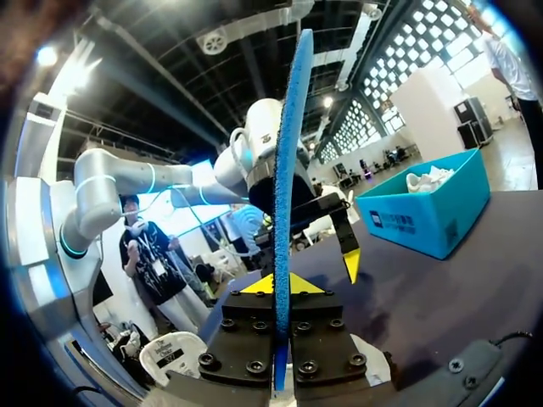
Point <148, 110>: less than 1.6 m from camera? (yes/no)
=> No
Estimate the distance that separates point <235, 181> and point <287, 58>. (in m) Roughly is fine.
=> 5.8
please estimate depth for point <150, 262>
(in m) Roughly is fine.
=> 1.1
